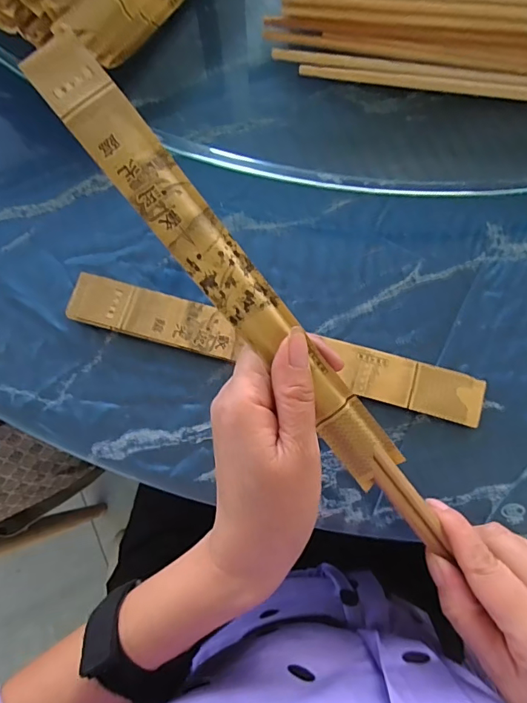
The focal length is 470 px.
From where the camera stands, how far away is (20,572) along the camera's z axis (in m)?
0.95

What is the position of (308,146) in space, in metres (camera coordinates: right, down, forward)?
(0.033, -0.152, 0.348)

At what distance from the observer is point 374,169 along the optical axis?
353 mm

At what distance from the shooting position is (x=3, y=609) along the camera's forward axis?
0.92 metres

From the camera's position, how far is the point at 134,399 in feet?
1.01

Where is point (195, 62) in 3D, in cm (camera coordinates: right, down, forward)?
(-5.3, -22.5, 36.5)

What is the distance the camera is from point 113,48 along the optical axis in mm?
311

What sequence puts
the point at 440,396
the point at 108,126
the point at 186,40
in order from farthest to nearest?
the point at 186,40, the point at 440,396, the point at 108,126

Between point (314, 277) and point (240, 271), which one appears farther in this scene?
point (314, 277)

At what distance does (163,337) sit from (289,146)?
0.562ft

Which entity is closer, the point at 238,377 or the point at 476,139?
the point at 238,377

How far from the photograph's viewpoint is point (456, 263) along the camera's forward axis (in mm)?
329

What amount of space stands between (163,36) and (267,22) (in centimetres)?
8.9

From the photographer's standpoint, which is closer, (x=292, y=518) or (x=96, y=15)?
(x=292, y=518)

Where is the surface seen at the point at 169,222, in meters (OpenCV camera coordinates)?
(-0.045, -0.062, 0.223)

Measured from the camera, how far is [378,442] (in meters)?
0.24

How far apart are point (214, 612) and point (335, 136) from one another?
0.33m

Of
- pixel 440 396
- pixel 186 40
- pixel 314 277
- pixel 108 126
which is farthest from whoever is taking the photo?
pixel 186 40

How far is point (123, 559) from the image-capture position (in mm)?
530

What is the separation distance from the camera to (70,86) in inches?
8.60

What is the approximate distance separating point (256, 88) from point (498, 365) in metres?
0.27

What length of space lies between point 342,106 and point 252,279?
0.21 meters

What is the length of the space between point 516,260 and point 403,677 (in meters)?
0.27
